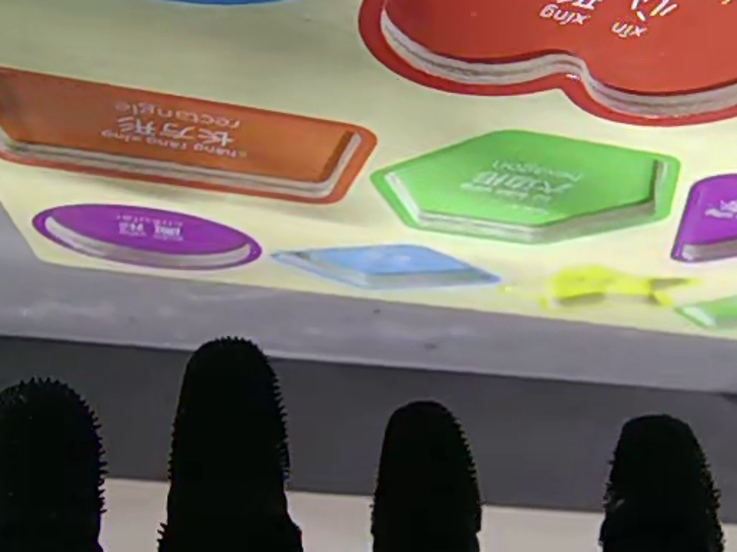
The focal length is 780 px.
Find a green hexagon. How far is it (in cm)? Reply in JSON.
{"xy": [528, 188], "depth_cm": 15.2}
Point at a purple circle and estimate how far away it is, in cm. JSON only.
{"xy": [153, 238], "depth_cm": 19.5}
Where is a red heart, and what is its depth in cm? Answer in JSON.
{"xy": [643, 2], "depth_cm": 9.2}
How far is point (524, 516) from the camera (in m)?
0.402
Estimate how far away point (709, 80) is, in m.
0.110
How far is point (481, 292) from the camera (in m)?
0.240
